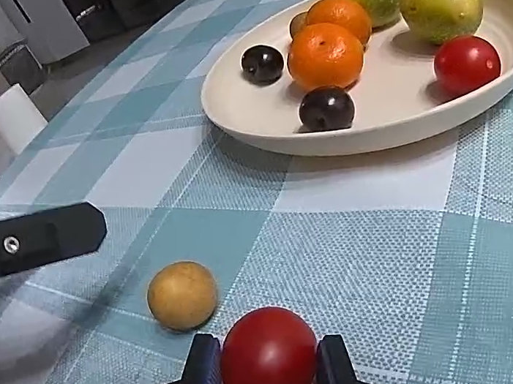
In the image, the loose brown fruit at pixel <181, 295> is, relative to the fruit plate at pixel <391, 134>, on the left.
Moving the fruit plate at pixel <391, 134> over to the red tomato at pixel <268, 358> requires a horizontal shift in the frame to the left.
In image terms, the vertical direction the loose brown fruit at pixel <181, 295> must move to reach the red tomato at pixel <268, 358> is down.
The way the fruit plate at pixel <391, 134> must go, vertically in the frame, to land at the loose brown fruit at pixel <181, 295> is down.
